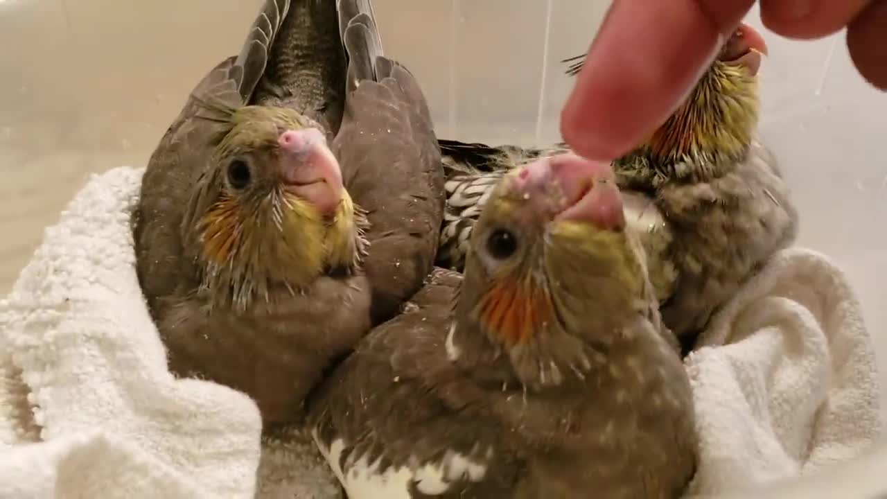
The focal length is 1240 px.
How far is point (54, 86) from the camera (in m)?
0.382
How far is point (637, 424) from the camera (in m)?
0.262
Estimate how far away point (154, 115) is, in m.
0.407
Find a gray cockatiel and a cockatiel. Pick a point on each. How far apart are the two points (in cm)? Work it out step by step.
Gray cockatiel: pixel (681, 190), depth ~ 32.0 cm
Cockatiel: pixel (521, 362), depth ~ 26.3 cm
Difference in the image plane ~ 6.0 cm
Depth difference = 32.0 - 26.3 = 5.7 cm
Distance = sqrt(difference in the image plane**2 + depth difference**2) = sqrt(6.0**2 + 5.7**2) = 8.3 cm
